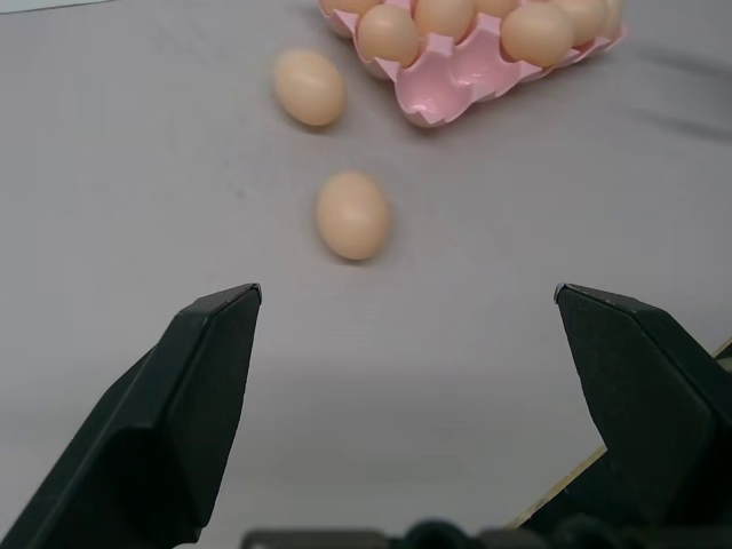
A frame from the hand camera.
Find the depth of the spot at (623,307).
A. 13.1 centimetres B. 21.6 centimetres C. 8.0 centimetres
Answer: C
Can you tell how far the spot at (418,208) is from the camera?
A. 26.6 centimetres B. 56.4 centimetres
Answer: A
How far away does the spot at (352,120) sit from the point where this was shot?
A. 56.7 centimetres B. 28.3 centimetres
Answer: B
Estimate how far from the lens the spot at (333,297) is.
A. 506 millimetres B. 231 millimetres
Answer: B
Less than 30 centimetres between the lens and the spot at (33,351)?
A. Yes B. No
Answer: A
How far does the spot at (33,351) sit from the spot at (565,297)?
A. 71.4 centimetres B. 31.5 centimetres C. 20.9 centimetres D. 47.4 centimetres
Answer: C
